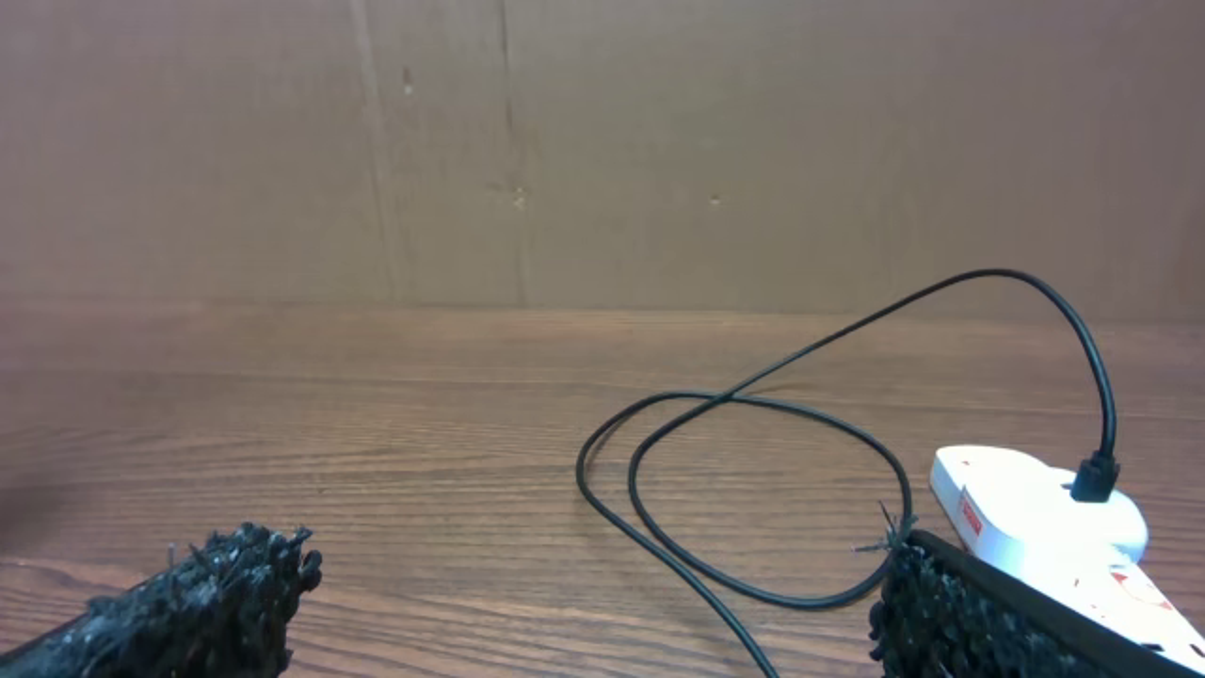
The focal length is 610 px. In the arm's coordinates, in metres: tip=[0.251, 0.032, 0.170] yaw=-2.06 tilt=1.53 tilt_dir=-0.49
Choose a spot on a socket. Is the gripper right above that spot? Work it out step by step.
Socket: pixel (1027, 513)
Spot straight below the gripper: below the picture
Gap right in the picture ≈ 0.194 m
Gap up in the picture ≈ 0.145 m
Picture right, in the arm's axes = (cos(yaw), sin(yaw)) = (cos(-2.06), sin(-2.06)) = (-0.470, -0.883)
Picture up, in the arm's axes = (-sin(yaw), cos(yaw)) = (0.883, -0.470)
Move = gap right × picture right + gap up × picture up = 0.194 × (-0.470, -0.883) + 0.145 × (0.883, -0.470) = (0.037, -0.239) m
Target = tip + move = (0.251, 0.032) + (0.037, -0.239) = (0.288, -0.207) m
Distance to move = √(0.037² + (-0.239)²) = 0.242 m
Lined up (within 0.02 m)? 0.242 ≥ 0.02, so no
